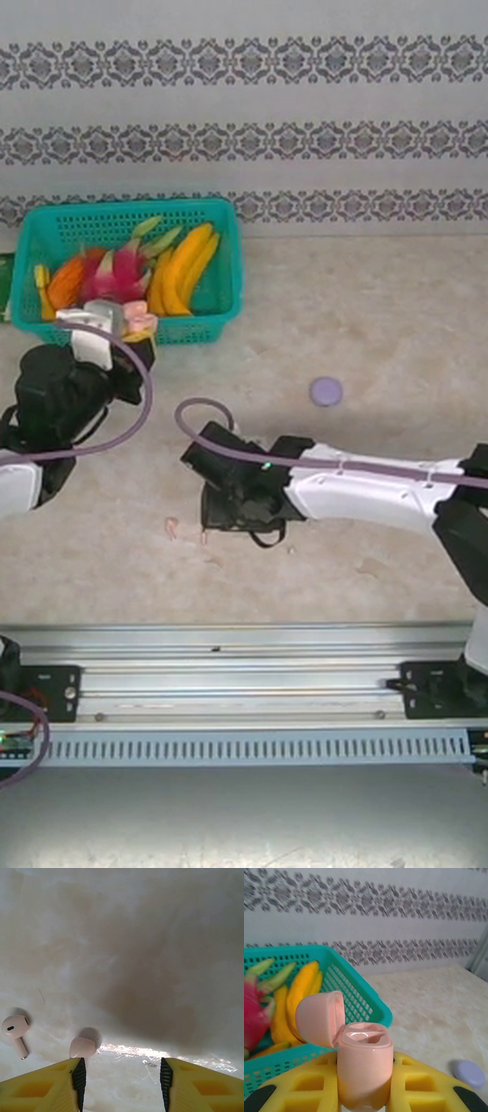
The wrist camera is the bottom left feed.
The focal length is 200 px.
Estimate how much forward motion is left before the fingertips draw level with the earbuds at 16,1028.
4.2 centimeters
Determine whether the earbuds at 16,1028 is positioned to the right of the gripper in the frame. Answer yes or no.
No
